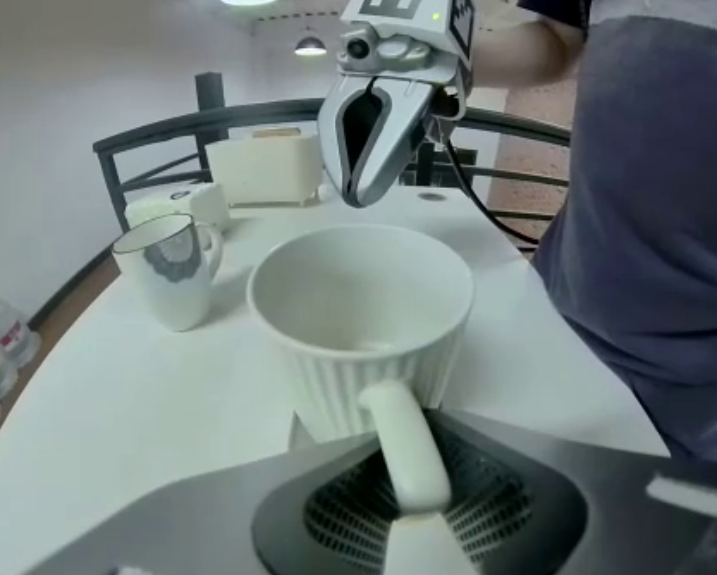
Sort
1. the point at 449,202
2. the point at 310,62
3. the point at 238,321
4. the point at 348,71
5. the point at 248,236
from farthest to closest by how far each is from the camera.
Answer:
the point at 310,62, the point at 449,202, the point at 248,236, the point at 238,321, the point at 348,71

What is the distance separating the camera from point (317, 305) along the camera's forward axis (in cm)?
14.6

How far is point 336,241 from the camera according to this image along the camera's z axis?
0.139m

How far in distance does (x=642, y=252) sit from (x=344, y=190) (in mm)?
232

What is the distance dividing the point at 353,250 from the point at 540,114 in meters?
3.943

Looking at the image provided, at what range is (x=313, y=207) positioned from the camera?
1.615 feet

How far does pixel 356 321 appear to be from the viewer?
0.154m

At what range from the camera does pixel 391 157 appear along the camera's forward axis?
17.2 centimetres

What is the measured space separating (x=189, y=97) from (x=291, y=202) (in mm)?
3290

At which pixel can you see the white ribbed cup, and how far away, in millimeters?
[361, 312], 152 millimeters

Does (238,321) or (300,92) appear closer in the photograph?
(238,321)

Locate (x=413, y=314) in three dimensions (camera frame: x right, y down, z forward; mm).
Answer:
(30, 15, 140)

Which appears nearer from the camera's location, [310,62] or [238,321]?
[238,321]

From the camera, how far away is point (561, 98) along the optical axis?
2.121 meters

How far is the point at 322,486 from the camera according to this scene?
0.064m

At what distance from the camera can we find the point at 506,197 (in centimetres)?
337.9

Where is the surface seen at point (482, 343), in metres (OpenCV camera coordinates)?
(0.110, 0.051, 0.211)

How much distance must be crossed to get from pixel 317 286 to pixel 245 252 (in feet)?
0.865
